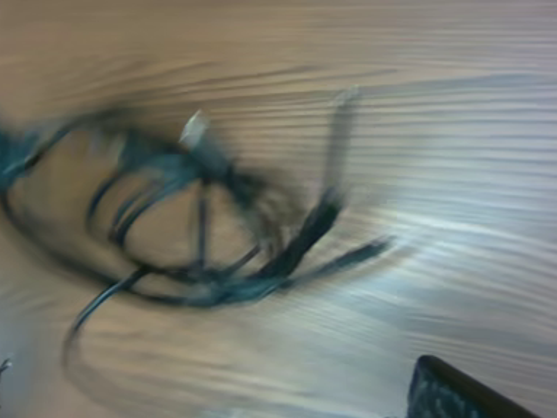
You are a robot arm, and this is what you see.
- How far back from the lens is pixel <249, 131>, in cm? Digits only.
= 45.2
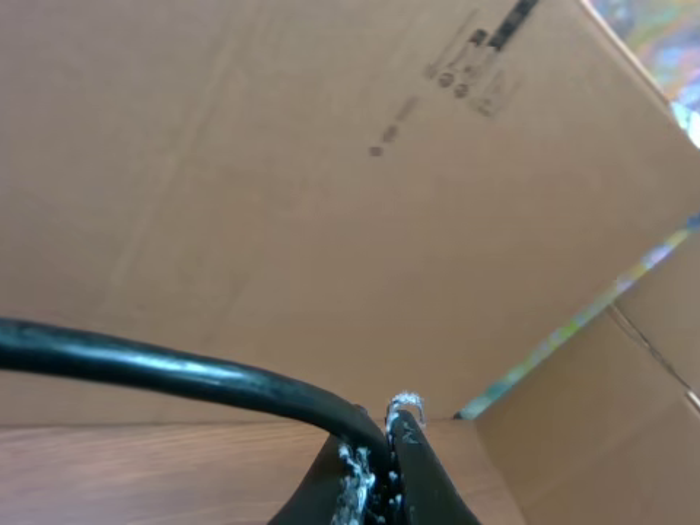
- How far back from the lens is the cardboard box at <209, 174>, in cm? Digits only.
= 46.9
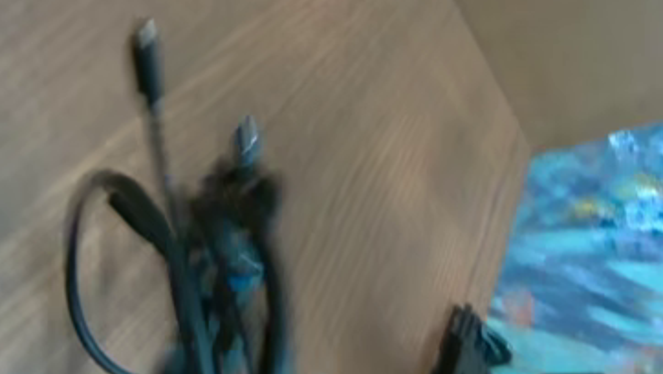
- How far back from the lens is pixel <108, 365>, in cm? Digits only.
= 33.4
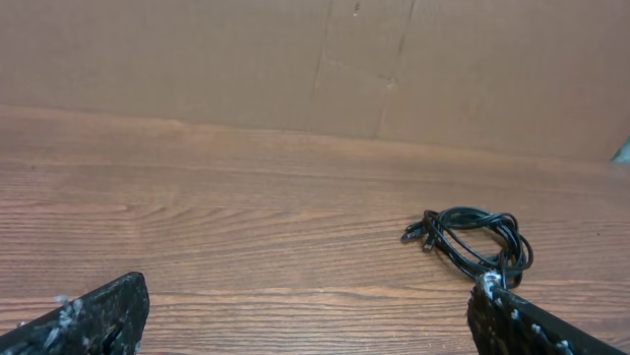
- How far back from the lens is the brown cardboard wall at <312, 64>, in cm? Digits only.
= 58.2
